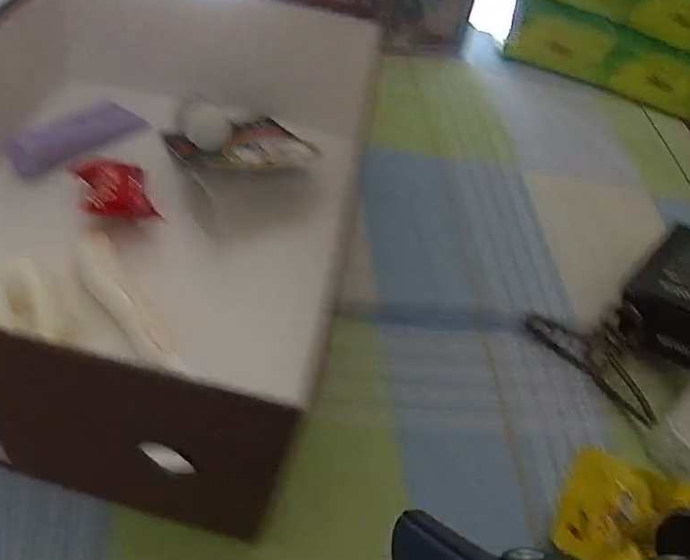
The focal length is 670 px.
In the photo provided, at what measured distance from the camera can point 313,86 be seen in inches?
19.38

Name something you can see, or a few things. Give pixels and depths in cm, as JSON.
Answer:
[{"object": "purple bar", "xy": [77, 137], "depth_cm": 43.5}, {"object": "printed packet", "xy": [253, 148], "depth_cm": 45.4}, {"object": "yellow packet", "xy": [609, 515], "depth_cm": 32.8}, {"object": "red packet", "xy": [113, 191], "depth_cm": 38.8}, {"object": "white ball", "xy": [208, 121], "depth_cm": 45.1}]

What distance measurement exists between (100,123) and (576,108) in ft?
1.568

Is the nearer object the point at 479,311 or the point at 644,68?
the point at 479,311

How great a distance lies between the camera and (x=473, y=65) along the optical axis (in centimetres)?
67.7

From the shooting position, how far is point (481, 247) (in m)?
0.473

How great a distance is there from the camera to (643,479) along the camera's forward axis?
1.142ft

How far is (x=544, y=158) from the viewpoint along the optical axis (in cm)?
57.8

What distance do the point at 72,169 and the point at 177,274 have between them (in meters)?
0.122

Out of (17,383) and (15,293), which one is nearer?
(17,383)

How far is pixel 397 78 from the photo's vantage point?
617mm

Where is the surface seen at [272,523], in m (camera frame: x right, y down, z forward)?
(-0.031, 0.113, 0.298)

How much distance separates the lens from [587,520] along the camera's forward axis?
0.326 meters

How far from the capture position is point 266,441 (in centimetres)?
22.3

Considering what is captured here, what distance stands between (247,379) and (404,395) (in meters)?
0.088

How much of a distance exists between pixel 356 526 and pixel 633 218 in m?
0.390

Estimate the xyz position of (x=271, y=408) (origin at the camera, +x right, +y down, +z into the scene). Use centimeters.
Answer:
(-2.3, 4.0, 20.9)

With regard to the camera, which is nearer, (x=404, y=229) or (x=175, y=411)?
(x=175, y=411)
